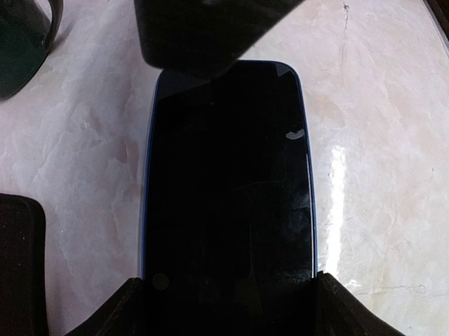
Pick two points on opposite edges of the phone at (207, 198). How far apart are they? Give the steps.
Actual span ≈ 7.2 cm
Endpoints: (145, 198), (313, 198)
Span in pixels = 313 - 145 = 168 px
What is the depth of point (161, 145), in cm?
10.9
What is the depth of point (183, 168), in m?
0.11
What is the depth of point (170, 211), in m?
0.10
